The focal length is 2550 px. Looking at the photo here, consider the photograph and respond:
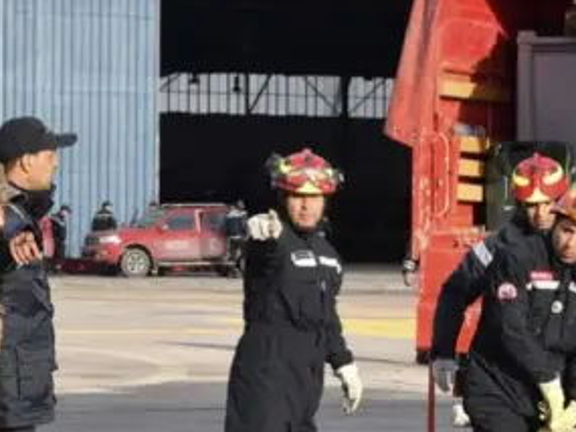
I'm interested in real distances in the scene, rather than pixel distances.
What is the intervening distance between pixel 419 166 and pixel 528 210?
2299 millimetres

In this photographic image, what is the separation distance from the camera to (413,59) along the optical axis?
13.2 m

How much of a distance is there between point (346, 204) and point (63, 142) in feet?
207

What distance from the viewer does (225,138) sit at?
242 ft

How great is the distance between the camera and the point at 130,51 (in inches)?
1980

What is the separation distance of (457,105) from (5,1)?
36283mm

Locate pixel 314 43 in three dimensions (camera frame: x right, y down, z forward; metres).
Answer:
(0.71, -4.64, 68.55)

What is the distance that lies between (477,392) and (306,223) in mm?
1024

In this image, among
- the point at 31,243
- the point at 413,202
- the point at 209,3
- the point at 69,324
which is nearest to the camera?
the point at 31,243

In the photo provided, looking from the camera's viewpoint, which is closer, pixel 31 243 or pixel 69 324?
pixel 31 243

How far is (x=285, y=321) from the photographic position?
10702 mm

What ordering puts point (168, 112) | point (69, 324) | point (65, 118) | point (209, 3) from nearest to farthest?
1. point (69, 324)
2. point (65, 118)
3. point (209, 3)
4. point (168, 112)

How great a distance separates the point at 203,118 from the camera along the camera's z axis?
73.5 metres

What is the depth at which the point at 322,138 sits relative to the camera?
74155 millimetres

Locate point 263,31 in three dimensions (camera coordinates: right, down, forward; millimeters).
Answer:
(-640, -4890, 67541)

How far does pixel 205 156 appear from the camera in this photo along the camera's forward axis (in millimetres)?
73409

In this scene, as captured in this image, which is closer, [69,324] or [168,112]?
[69,324]

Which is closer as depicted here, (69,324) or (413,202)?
(413,202)

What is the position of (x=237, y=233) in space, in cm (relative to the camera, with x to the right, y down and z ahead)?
(-95, 32, 4820)

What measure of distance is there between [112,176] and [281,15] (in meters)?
15.7

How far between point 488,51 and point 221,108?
2500 inches

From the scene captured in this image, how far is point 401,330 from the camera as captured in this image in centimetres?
3157

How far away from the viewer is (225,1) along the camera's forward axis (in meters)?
62.4
